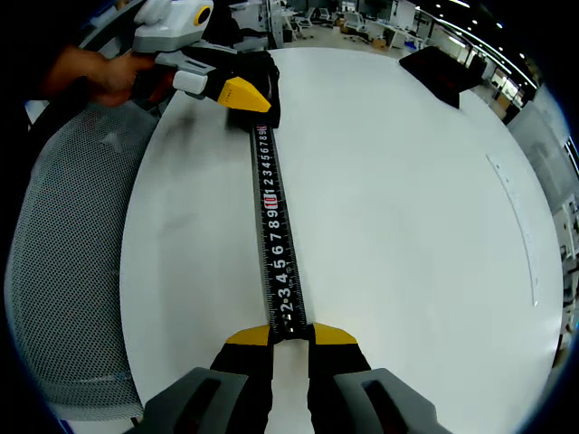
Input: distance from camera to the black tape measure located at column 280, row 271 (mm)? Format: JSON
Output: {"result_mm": 118}
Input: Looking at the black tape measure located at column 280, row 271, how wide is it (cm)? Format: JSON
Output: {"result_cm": 2.1}
